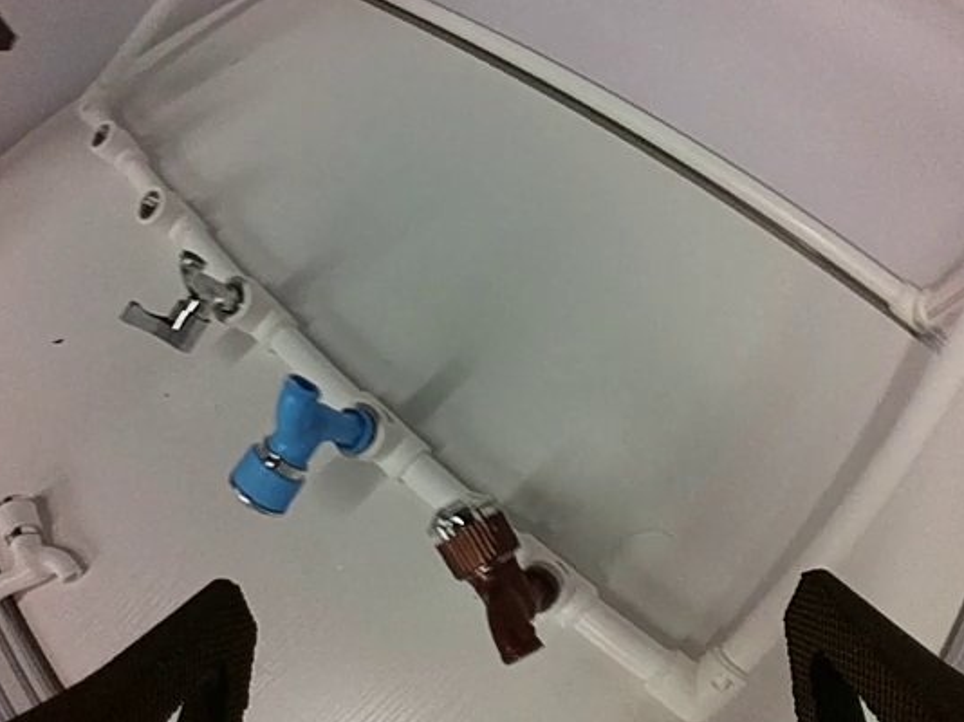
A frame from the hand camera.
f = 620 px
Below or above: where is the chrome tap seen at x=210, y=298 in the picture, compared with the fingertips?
Above
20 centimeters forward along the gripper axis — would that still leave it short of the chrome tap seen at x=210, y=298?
Yes
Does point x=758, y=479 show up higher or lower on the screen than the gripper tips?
Higher
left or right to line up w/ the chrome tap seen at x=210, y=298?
Left
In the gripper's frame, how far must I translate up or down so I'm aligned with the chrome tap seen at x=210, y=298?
9.2 centimeters down
